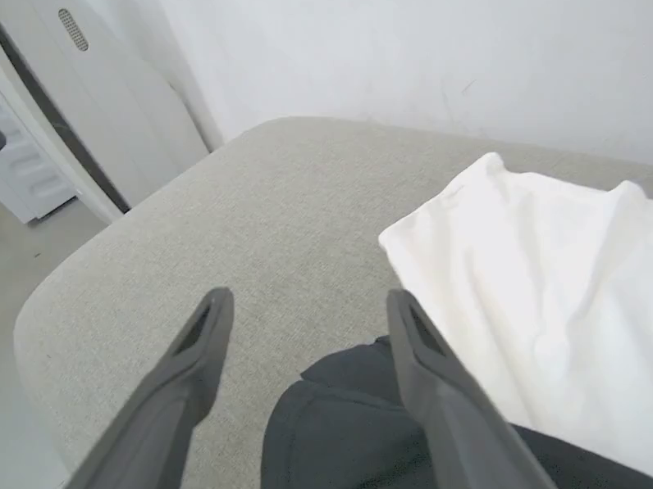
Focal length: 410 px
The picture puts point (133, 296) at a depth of 364 mm.
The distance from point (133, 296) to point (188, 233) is 82 mm.
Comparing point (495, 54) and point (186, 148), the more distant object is point (186, 148).
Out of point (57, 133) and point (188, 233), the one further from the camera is point (57, 133).
